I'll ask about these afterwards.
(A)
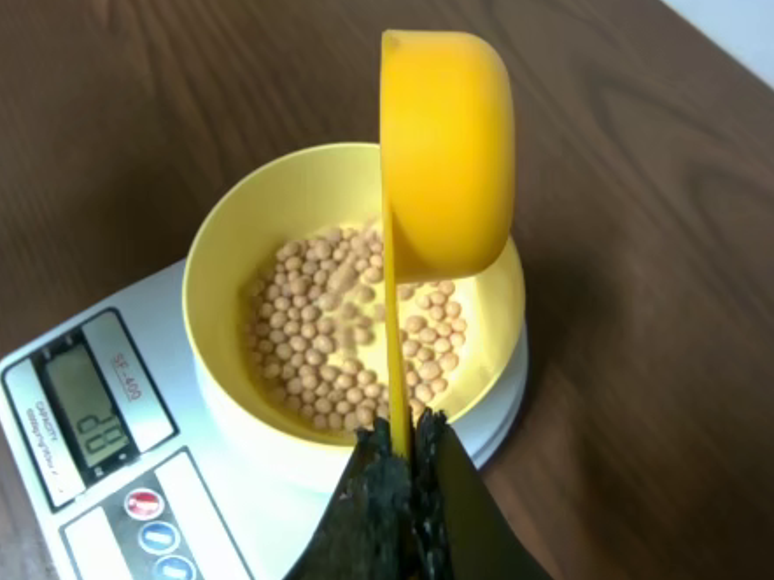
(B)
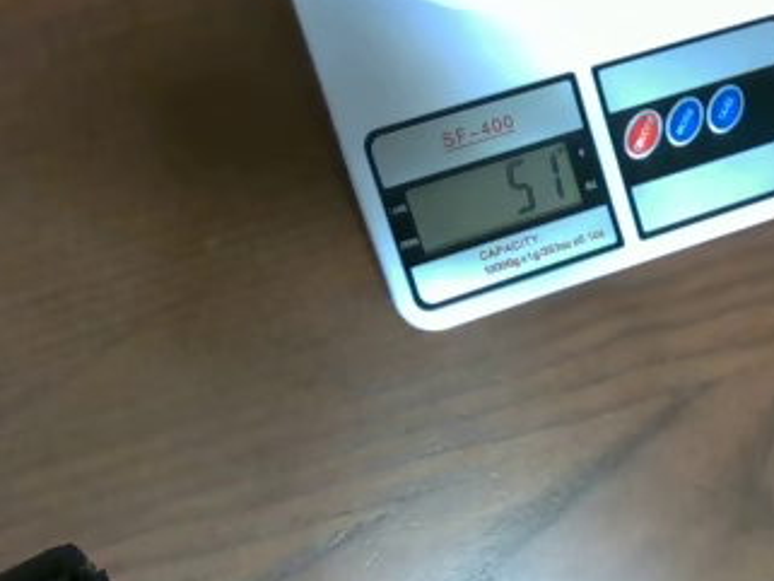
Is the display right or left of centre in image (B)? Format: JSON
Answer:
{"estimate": "right"}
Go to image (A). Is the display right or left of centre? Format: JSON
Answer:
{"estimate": "left"}
